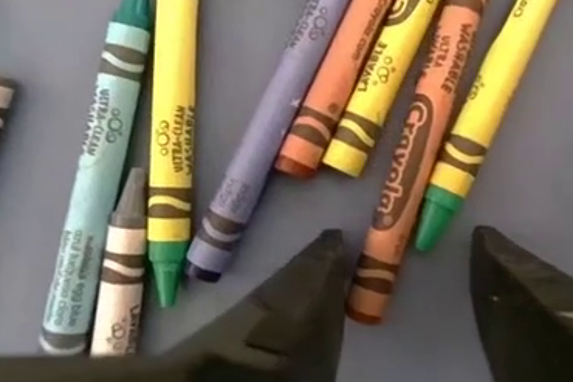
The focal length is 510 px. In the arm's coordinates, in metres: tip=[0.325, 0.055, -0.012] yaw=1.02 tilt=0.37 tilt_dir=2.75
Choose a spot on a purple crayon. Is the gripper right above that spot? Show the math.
Purple crayon: at (228, 214)
Spot straight below the gripper: (413, 257)
Offset right in the image ≈ -0.039 m
Offset up in the image ≈ 0.009 m
Image right, in the arm's axes = (cos(yaw), sin(yaw)) = (cos(1.02), sin(1.02)) = (0.523, 0.852)
Image up, in the arm's axes = (-sin(yaw), cos(yaw)) = (-0.852, 0.523)
Move = offset right × image right + offset up × image up = -0.039 × (0.523, 0.852) + 0.009 × (-0.852, 0.523) = (-0.028, -0.029) m
Goal = tip + move = (0.325, 0.055) + (-0.028, -0.029) = (0.297, 0.026) m
Distance to move = √((-0.028)² + (-0.029)²) = 0.040 m
Lined up (within 0.02 m)? 0.040 ≥ 0.02, so no
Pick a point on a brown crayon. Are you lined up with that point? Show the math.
Brown crayon: at (414, 160)
Spot straight below the gripper: (413, 257)
Offset right in the image ≈ 0.000 m
Offset up in the image ≈ 0.021 m
Image right, in the arm's axes = (cos(yaw), sin(yaw)) = (cos(1.02), sin(1.02)) = (0.523, 0.852)
Image up, in the arm's axes = (-sin(yaw), cos(yaw)) = (-0.852, 0.523)
Move = offset right × image right + offset up × image up = 0.000 × (0.523, 0.852) + 0.021 × (-0.852, 0.523) = (-0.018, 0.011) m
Goal = tip + move = (0.325, 0.055) + (-0.018, 0.011) = (0.307, 0.066) m
Distance to move = √((-0.018)² + 0.011²) = 0.021 m
Lined up (within 0.02 m)? 0.021 ≥ 0.02, so no
